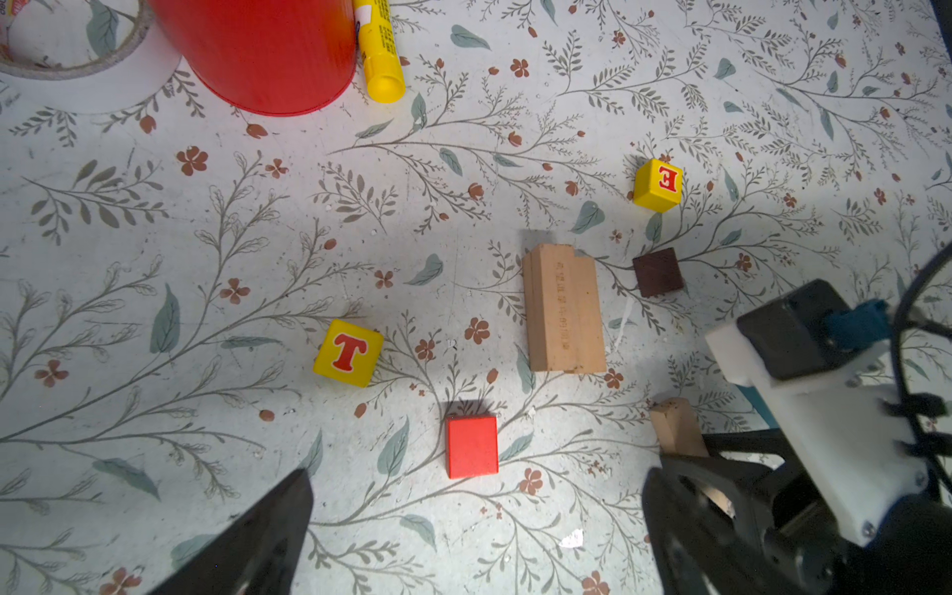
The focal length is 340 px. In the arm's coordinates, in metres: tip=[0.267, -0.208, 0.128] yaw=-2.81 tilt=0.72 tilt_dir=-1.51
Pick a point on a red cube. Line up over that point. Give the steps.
Red cube: at (471, 446)
Spot straight below the gripper: (429, 431)
Offset right in the picture ≈ 0.024 m
Offset up in the picture ≈ -0.008 m
Picture right, in the arm's axes = (cos(yaw), sin(yaw)) = (cos(-2.81), sin(-2.81)) = (-0.946, -0.326)
Picture up, in the arm's axes = (-sin(yaw), cos(yaw)) = (0.326, -0.946)
Move = offset right × picture right + offset up × picture up = 0.024 × (-0.946, -0.326) + (-0.008) × (0.326, -0.946) = (-0.025, 0.000) m
New position = tip + move = (0.267, -0.208) + (-0.025, 0.000) = (0.242, -0.208) m
Distance to move = √((-0.025)² + 0.000²) = 0.025 m
Lined up already (within 0.02 m)? 0.025 ≥ 0.02, so no
